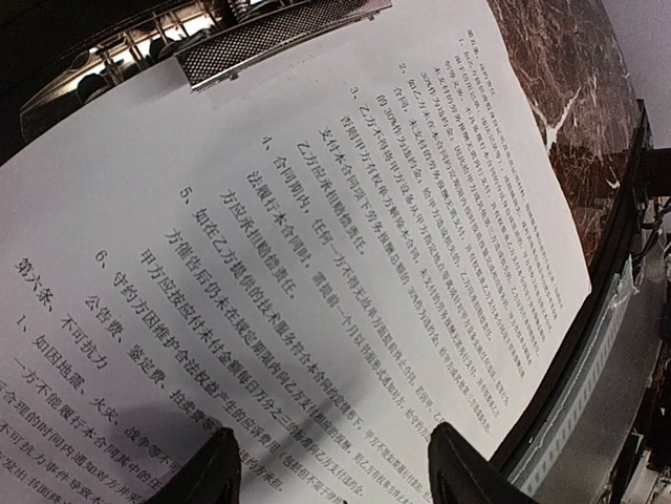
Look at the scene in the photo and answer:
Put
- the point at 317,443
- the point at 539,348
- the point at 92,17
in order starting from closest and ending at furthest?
1. the point at 92,17
2. the point at 317,443
3. the point at 539,348

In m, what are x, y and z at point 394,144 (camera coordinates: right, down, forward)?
(0.023, -0.036, 0.115)

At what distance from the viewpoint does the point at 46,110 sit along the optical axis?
0.215ft

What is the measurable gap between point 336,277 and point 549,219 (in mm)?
142

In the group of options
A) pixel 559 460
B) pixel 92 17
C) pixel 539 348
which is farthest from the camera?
pixel 559 460

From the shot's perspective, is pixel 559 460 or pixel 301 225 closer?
pixel 301 225

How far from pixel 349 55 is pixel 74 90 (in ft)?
0.271

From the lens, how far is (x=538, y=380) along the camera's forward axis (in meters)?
0.172

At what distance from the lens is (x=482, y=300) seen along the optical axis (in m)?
0.144

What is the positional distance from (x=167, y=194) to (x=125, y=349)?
40 mm

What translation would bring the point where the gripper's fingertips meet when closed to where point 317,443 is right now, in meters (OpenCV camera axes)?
(-0.006, 0.008, 0.015)

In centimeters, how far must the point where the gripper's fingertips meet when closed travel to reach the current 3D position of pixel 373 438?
3.2

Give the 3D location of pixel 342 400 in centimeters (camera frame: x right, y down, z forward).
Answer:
(0.5, 4.8, 11.1)

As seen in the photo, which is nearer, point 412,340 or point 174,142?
point 174,142

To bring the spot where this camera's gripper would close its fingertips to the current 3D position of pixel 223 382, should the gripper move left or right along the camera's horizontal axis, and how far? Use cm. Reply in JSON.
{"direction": "left", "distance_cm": 3.0}

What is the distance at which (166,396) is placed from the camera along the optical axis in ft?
0.273

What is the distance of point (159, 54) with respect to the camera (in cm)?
7.9

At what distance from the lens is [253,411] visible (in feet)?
0.315

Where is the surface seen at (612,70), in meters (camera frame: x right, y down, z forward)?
(0.348, -0.222, 0.300)

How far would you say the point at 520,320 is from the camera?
0.526 ft

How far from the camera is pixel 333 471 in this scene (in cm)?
11.0

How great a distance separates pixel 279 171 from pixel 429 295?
0.070m

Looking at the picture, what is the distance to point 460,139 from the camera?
13.3 centimetres

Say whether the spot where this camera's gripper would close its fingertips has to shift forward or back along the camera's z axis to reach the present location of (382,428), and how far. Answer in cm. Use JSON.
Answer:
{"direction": "forward", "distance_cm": 2.7}

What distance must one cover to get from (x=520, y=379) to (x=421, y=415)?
73mm

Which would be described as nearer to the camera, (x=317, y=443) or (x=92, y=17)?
(x=92, y=17)

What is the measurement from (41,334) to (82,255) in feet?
0.073
